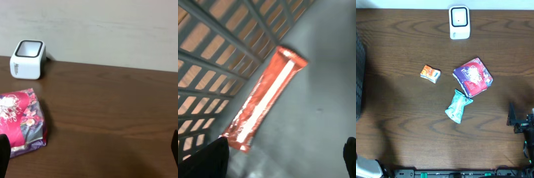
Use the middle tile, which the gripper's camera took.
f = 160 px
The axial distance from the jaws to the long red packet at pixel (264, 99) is 148 mm.
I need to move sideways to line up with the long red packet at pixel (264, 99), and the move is 32 mm left.
